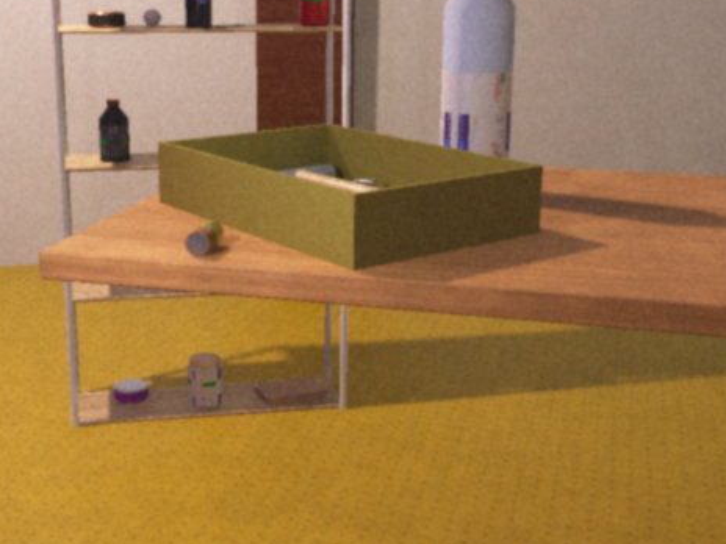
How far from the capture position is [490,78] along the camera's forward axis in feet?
4.530

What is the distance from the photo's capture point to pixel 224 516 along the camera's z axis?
222.5 cm

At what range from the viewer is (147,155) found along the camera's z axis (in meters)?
2.649

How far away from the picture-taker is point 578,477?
2.426 m

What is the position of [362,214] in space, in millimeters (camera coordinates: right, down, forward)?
(-1, -55, 1076)

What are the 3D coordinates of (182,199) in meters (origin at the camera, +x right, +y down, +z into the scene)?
(-0.213, -0.086, 1.323)

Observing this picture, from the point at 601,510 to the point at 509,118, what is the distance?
1.135 m

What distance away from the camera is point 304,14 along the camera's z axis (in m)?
2.575

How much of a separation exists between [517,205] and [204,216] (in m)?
0.355

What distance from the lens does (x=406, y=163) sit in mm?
1387

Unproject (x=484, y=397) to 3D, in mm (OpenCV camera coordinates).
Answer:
(302, 314, 2846)

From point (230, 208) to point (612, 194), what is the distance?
50.7 centimetres

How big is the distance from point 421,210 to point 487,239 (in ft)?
0.341

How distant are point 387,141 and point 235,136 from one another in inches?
7.50

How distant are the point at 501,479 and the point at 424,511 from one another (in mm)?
228

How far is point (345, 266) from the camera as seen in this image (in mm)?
1094

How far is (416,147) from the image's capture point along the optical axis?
136.6cm

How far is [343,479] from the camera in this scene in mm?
2394
